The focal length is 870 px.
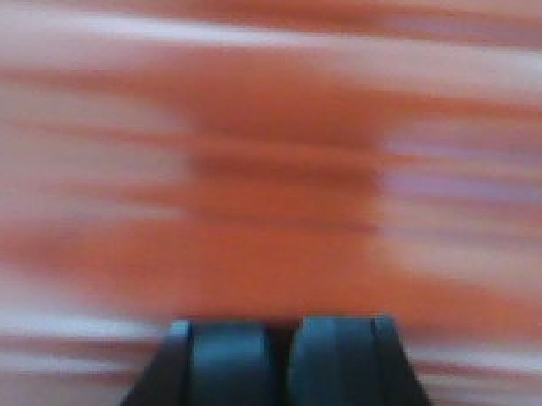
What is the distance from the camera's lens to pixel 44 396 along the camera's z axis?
0.454ft

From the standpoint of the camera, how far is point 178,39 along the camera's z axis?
0.121m

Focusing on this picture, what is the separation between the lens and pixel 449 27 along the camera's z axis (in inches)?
4.82

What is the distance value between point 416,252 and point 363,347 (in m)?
0.032

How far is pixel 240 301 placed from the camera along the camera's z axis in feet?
0.434

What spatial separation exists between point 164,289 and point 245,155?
0.96 inches

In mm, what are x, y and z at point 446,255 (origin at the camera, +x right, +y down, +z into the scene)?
(27, 8, 132)

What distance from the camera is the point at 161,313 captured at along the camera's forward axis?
0.440 feet

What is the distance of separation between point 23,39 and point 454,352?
0.263ft

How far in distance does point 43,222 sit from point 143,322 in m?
0.022

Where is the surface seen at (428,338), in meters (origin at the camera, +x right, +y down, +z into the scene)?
(0.024, 0.021, 0.136)

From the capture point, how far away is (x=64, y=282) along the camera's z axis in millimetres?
133

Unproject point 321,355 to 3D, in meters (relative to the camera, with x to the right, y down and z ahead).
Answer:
(0.006, 0.018, 0.103)

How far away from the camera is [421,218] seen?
13.0 centimetres

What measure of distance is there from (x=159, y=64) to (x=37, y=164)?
24 mm

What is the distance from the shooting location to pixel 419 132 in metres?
0.127

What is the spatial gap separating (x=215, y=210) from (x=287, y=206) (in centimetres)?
1.1

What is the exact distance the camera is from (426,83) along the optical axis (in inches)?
4.91
